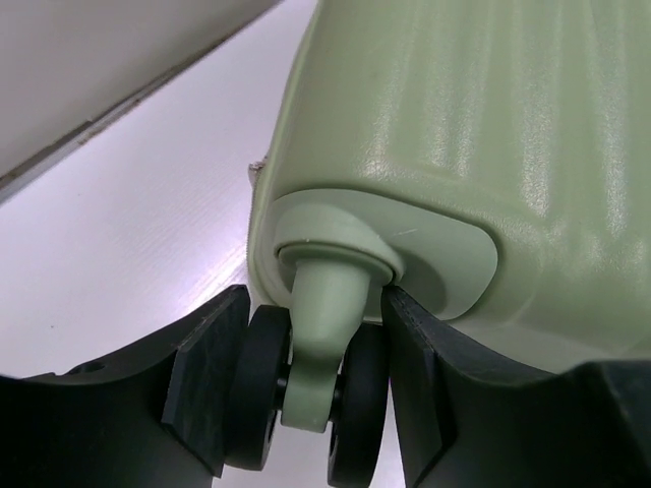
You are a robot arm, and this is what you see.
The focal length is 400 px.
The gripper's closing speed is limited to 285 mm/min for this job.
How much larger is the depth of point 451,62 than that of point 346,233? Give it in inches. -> 0.8
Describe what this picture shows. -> A black gripper is closed around a pair of small black wheels on a green stem, which is attached to a ridged pale green plastic object over a white surface.
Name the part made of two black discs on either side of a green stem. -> A twin-wheel caster.
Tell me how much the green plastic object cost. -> Can't tell from the photo.
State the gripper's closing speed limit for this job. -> The closing speed limit is 285 mm/min.
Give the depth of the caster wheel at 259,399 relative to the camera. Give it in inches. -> 4.3
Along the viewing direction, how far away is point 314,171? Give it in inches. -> 4.9
